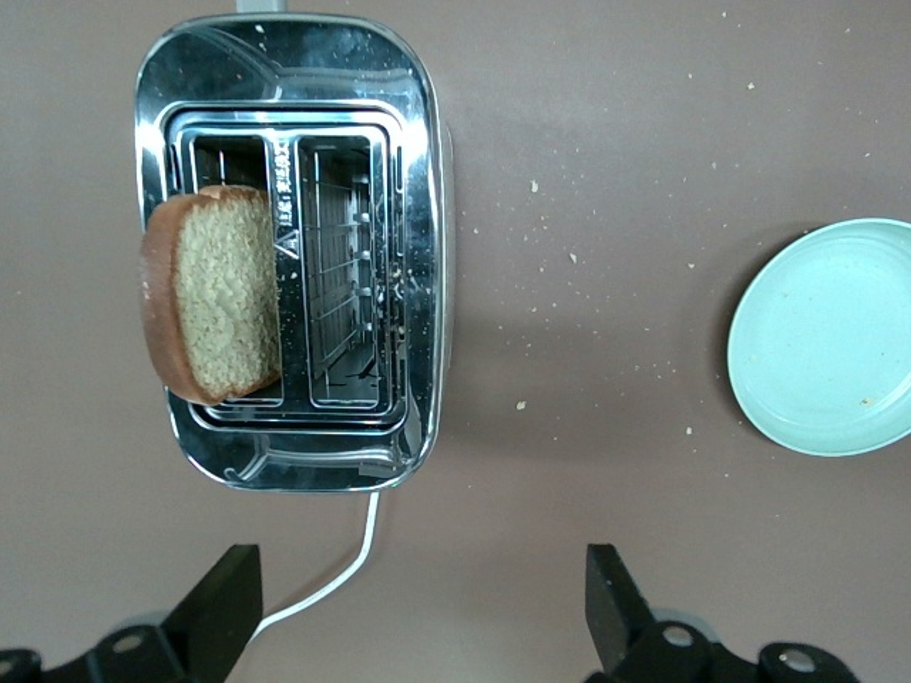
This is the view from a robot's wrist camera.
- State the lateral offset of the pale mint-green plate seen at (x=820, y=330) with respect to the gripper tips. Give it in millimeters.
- 313 millimeters to the right
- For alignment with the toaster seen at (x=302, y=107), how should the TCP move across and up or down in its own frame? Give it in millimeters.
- 64 millimeters to the left, 167 millimeters up
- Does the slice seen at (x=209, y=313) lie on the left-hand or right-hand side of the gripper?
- left
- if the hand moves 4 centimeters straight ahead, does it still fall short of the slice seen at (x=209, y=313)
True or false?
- true
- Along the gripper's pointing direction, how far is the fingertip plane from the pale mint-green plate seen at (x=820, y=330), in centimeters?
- 30.2 centimeters
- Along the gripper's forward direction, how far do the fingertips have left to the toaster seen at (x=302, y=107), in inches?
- 4.3 inches
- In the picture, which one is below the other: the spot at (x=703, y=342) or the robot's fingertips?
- the robot's fingertips
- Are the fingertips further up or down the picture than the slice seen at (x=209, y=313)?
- down
